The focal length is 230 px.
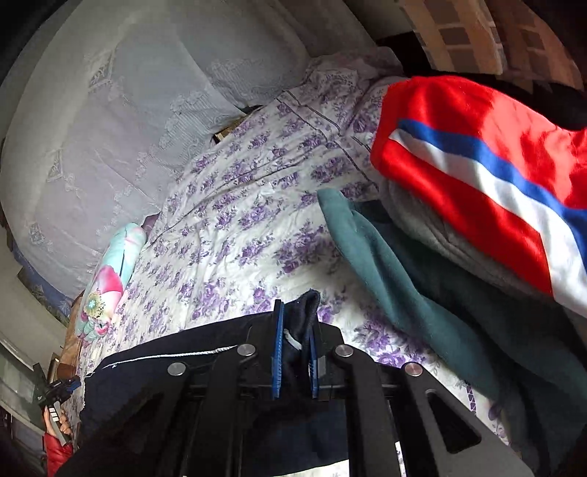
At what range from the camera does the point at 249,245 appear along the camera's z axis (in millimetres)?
328

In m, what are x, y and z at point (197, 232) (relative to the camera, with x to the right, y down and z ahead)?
(-0.234, -0.044, 0.505)

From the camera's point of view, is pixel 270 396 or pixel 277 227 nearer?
pixel 270 396

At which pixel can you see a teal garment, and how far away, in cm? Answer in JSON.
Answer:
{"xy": [403, 286], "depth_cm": 13.8}

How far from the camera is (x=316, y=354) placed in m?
0.075

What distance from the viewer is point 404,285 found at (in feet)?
0.451

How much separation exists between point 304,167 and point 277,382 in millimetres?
370

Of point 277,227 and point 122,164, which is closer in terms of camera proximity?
point 277,227

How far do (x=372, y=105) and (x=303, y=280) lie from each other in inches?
14.06

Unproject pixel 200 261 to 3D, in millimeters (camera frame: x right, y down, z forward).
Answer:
(-171, 20, 386)

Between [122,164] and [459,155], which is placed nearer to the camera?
[459,155]

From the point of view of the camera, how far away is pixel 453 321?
0.114m

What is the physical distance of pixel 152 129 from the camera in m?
0.494

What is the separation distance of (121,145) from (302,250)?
71.4cm

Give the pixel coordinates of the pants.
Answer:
(156, 346)

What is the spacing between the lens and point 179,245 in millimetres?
536

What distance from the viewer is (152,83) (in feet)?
1.304

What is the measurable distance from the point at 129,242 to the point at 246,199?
1.836ft

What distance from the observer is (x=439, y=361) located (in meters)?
0.113
